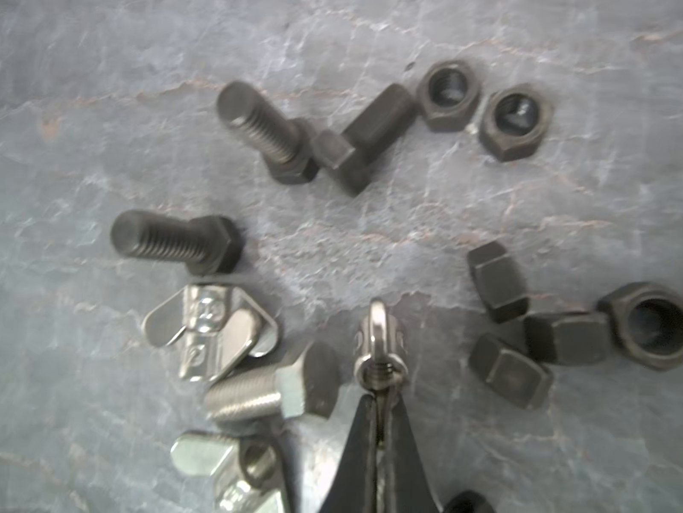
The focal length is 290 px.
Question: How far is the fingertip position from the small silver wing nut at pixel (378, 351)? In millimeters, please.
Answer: 20 millimeters

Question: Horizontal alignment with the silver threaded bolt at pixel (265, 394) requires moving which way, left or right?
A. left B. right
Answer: A

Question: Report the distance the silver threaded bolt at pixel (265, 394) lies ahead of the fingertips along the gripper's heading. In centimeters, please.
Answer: 0.8 centimeters

